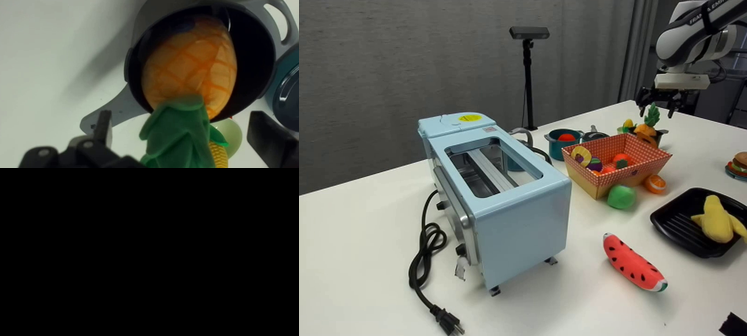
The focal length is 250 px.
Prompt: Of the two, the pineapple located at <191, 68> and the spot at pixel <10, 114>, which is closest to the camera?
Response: The pineapple located at <191, 68>

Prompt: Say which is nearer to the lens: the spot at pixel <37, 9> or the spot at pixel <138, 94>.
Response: The spot at pixel <138, 94>

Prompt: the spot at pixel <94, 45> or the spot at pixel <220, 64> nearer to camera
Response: The spot at pixel <220, 64>

